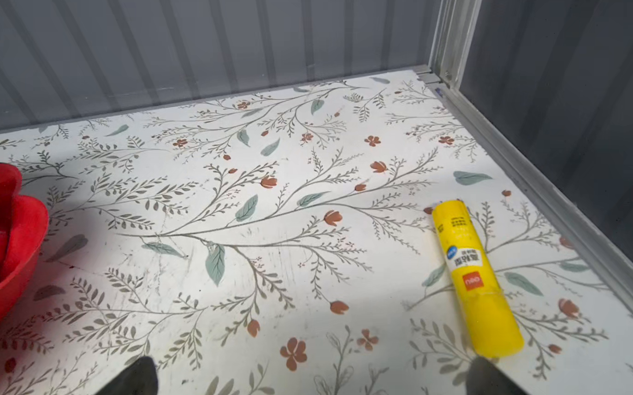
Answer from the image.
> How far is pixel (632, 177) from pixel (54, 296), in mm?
~455 mm
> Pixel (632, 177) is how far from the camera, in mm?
~252 mm
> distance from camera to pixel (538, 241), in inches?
~9.1 in
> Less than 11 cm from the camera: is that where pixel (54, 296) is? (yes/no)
no
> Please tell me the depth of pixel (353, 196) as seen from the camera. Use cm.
~27.4 cm
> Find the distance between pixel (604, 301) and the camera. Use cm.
~19.9 cm
